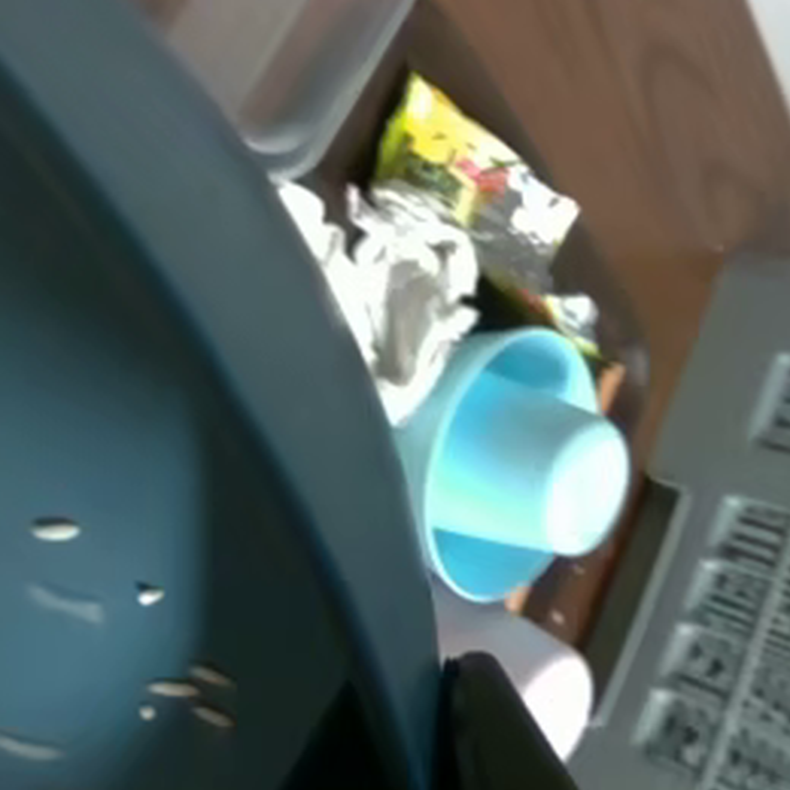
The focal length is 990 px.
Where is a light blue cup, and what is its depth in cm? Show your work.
Pixel: (511, 451)
Edges: (450, 358), (554, 558)
Size in pixels = sqrt((554 - 450)^2 + (558 - 358)^2) = 225 px
Actual size: about 8.9 cm
Depth = focal length * actual size / size in pixels = 990 * 8.9 / 225 = 39.2 cm
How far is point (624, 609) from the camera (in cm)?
58.0
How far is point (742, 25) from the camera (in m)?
0.61
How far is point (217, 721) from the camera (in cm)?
12.1
